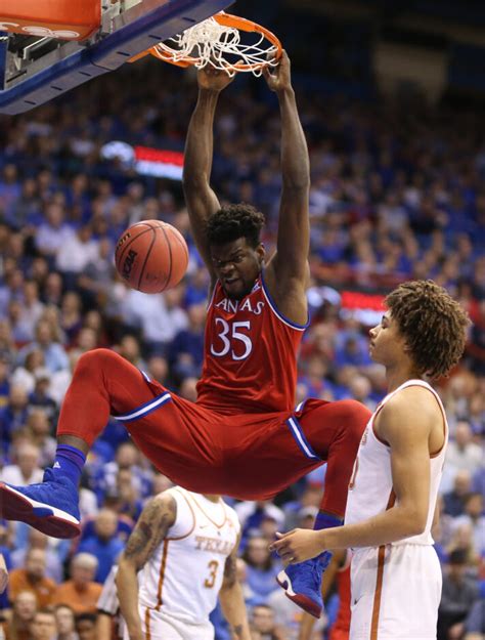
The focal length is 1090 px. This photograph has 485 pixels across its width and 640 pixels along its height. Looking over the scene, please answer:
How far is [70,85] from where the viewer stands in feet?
16.7

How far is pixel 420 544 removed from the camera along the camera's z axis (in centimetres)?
404

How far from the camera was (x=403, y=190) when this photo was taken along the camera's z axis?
20109 mm

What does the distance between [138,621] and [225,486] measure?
1.53 meters

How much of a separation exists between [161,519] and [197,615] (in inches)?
25.1

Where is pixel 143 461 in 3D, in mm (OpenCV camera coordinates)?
(-944, 1351, 10406)

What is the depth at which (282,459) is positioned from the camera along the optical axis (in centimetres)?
492

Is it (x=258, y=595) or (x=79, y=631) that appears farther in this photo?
(x=258, y=595)

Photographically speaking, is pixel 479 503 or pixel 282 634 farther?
pixel 479 503

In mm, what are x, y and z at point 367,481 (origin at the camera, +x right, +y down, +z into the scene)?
(471, 607, 4086)

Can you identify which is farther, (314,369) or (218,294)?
(314,369)

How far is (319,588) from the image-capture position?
4547 mm

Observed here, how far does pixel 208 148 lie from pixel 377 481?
2.45m

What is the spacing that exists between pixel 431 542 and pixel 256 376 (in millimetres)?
1394

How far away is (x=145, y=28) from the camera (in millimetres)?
4504

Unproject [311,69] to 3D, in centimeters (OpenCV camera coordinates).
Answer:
(155, -562, 2439)

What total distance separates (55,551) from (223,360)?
13.8 ft

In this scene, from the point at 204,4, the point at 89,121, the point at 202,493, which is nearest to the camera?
the point at 204,4

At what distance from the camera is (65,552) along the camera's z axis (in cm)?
893

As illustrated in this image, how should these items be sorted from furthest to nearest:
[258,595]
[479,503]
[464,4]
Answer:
[464,4] → [479,503] → [258,595]

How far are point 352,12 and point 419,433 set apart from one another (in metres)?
22.7

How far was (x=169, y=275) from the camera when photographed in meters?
5.53

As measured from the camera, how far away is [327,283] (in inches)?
594
